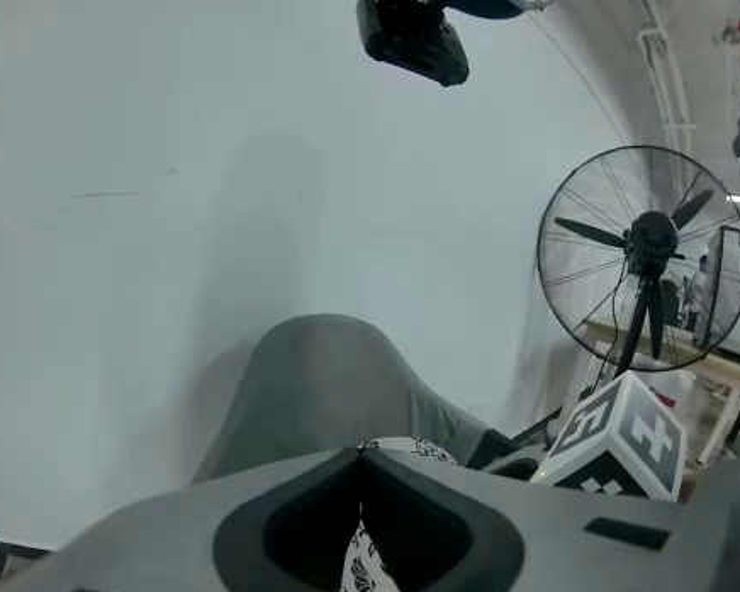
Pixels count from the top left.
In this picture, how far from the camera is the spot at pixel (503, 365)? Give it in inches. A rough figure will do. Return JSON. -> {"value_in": 37}
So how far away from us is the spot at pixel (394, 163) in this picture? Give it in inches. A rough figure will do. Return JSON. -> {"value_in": 22}
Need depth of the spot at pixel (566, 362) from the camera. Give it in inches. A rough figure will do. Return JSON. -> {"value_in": 51}
